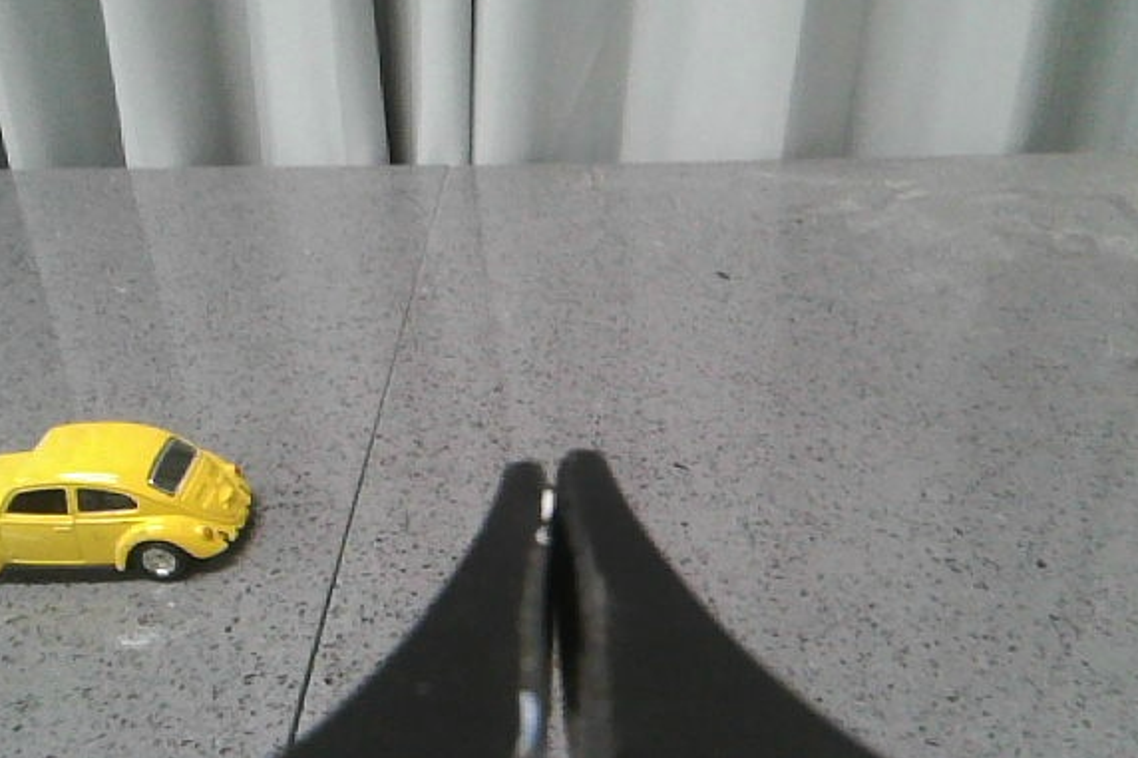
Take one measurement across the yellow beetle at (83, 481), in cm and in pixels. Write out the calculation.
Actual span ≈ 4.7 cm
Edge pixels: (82, 424), (85, 564)
Apparent span = √((85 − 82)² + (564 − 424)²) = 140 px
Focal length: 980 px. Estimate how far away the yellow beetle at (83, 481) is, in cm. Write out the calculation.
Distance from the camera = focal length × actual span ÷ apparent span = 980 × 4.7 ÷ 140 = 32.9 cm
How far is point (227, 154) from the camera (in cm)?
74.9
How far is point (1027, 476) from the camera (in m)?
0.376
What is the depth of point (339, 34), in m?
0.675
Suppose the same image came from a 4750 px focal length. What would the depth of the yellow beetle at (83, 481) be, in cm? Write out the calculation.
Distance from the camera = focal length × actual span ÷ apparent span = 4750 × 4.7 ÷ 140 = 159.5 cm
